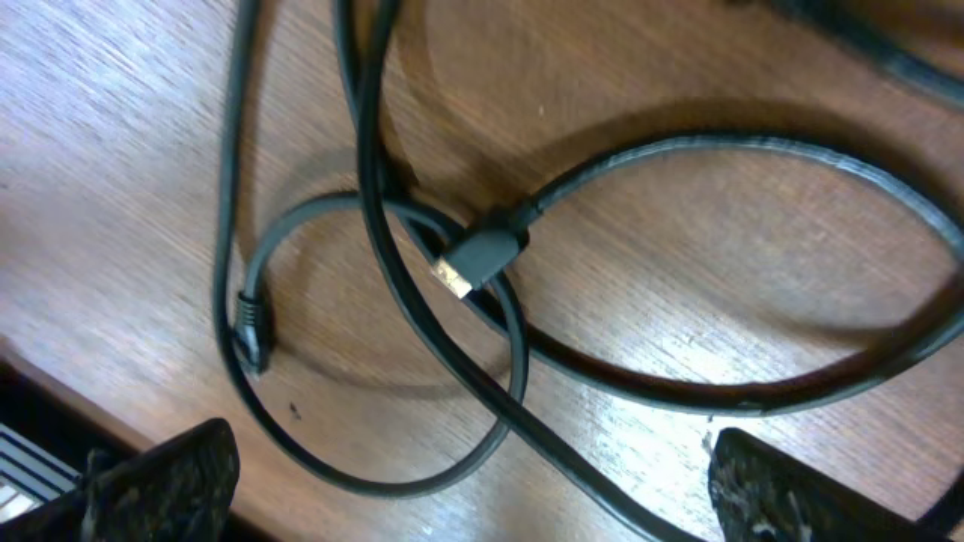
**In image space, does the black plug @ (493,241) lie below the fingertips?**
No.

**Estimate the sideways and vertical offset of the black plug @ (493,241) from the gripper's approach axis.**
It's 4 mm right and 22 mm up.

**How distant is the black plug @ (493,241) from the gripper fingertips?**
The black plug @ (493,241) is 58 mm away.

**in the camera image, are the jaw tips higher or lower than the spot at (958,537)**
The jaw tips are higher in the camera image.

